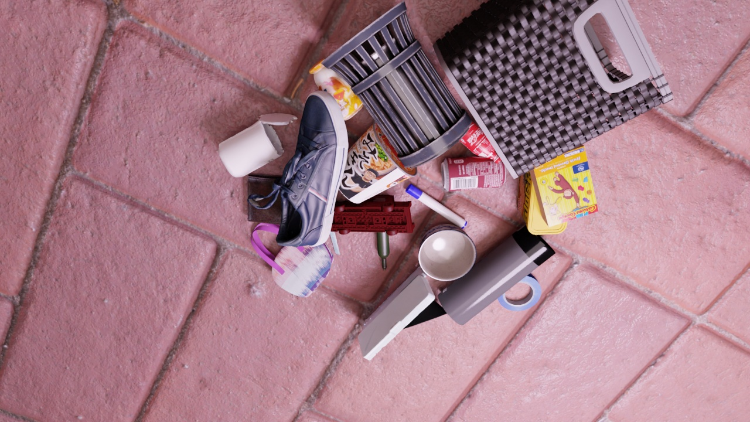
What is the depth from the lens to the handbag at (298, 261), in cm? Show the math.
Edge pixels: (251, 238), (330, 269)
Physical size parallel to the image plane ≈ 17.3 cm
Size in the image = √((330 - 251)² + (269 - 238)²) = 85 px
Focal length ≈ 540 px
Depth = focal length × physical size / size in the image = 540 × 17.3 / 85 = 109.9 cm
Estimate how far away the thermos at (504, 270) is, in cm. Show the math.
Edge pixels: (446, 313), (541, 237)
Physical size parallel to the image plane ≈ 24.9 cm
Size in the image = √((541 - 446)² + (313 - 237)²) = 122 px
Depth = focal length × physical size / size in the image = 540 × 24.9 / 122 = 110.2 cm
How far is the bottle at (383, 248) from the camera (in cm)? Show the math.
Edge pixels: (382, 232), (384, 269)
Physical size parallel to the image plane ≈ 7.7 cm
Size in the image = √((384 - 382)² + (269 - 232)²) = 37 px
Depth = focal length × physical size / size in the image = 540 × 7.7 / 37 = 112.4 cm
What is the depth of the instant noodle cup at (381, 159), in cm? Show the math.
Edge pixels: (343, 195), (394, 149)
Physical size parallel to the image plane ≈ 12.7 cm
Size in the image = √((394 - 343)² + (195 - 149)²) = 69 px
Depth = focal length × physical size / size in the image = 540 × 12.7 / 69 = 99.4 cm
